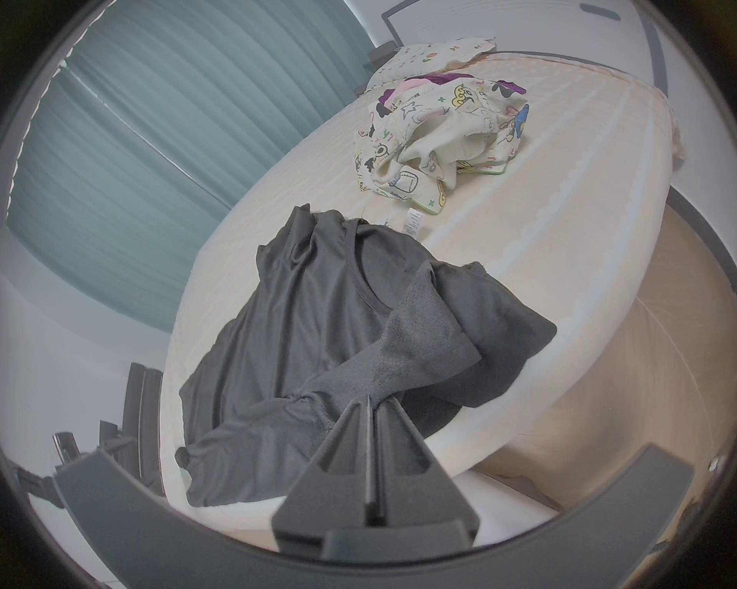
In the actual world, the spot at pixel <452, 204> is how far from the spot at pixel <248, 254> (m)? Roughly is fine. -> They're about 0.48 metres apart.
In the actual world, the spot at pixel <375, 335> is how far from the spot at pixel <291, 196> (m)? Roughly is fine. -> They're about 0.49 metres apart.
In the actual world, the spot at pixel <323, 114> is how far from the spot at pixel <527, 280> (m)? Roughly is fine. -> They're about 1.72 metres apart.
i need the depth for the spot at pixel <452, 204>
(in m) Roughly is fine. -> Around 0.21 metres.
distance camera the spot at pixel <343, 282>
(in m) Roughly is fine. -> 0.22 metres from the camera.
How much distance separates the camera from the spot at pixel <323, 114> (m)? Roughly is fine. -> 1.13 metres, roughly.
